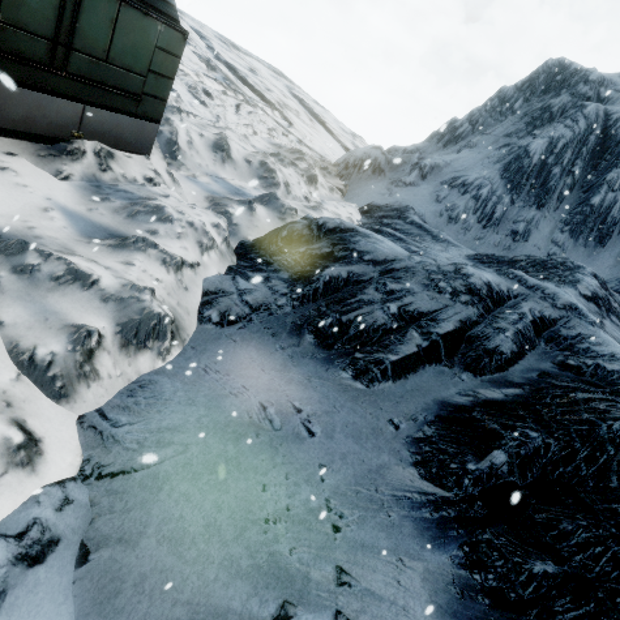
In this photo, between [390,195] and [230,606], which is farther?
[390,195]

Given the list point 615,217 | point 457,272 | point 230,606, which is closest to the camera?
point 230,606

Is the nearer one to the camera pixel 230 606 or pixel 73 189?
pixel 230 606

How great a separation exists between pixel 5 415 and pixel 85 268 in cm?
203

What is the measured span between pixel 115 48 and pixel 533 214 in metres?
18.1

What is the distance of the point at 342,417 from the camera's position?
531cm

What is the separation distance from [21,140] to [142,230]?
265 cm

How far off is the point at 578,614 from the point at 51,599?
163 inches

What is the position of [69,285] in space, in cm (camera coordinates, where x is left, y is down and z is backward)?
(284, -29, -468)

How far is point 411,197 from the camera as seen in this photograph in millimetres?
20140

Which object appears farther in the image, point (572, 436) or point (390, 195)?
point (390, 195)

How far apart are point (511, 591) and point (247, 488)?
247 centimetres

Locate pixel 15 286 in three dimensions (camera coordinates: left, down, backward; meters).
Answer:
(3.31, -0.26, -4.40)

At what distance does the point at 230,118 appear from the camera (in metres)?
18.4

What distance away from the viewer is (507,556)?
405 cm

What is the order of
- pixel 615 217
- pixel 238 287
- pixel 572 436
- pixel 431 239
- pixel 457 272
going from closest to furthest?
pixel 572 436 → pixel 238 287 → pixel 457 272 → pixel 431 239 → pixel 615 217

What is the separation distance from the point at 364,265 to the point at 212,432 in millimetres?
4854

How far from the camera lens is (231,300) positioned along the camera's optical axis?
21.4ft

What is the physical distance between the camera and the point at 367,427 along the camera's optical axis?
5302 millimetres

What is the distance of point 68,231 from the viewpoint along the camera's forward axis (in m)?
5.70

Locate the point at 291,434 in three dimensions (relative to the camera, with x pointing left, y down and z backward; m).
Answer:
(0.23, 1.43, -4.85)

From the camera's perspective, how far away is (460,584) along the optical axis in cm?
386

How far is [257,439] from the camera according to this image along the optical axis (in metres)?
4.64
